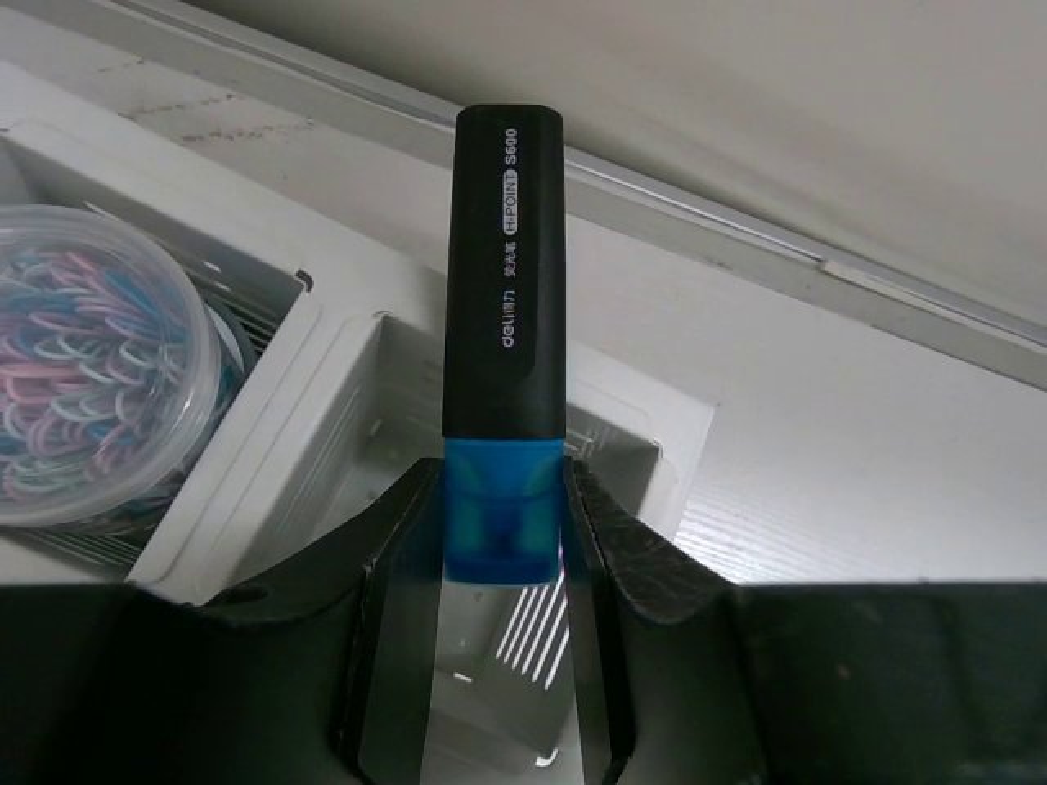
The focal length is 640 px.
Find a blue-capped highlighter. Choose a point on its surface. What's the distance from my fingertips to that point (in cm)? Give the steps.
Where the fingertips would meet: pixel (502, 471), depth ≈ 14.9 cm
Blue-capped highlighter: pixel (507, 282), depth ≈ 13.8 cm
Forward = object depth − fingertip depth = 13.8 − 14.9 = -1.1 cm
Right of the fingertips ≈ 0.1 cm
Down from the fingertips ≈ -4.2 cm
Total distance = √(forward² + right² + down²) = √((-1.1)² + 0.1² + (-4.2)²) = 4.3 cm
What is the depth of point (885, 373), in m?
0.338
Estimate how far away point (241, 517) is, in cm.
13.0
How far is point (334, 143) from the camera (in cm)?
30.0
